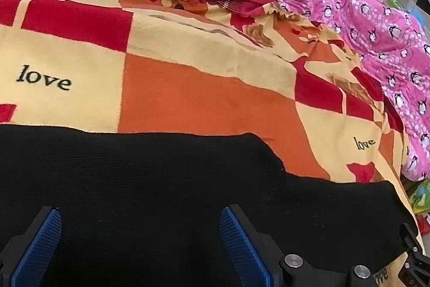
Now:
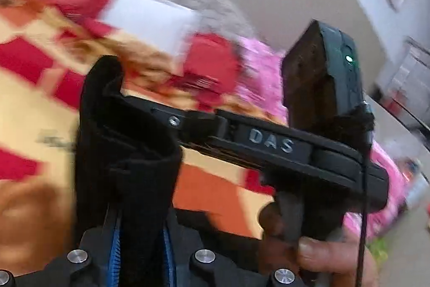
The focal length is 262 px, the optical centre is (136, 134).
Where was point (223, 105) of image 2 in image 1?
[263, 16]
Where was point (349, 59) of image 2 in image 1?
moved
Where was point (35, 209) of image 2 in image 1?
out of view
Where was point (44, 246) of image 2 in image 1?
hidden
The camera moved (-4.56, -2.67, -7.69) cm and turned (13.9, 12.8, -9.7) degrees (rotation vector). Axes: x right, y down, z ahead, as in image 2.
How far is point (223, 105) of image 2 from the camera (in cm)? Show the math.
Match in image 1: (263, 16)
Lens distortion: too large to triangulate
Depth ≈ 90.5 cm
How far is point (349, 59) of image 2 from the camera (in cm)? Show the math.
Match in image 1: it moved, so can't triangulate
Depth ≈ 11.1 cm
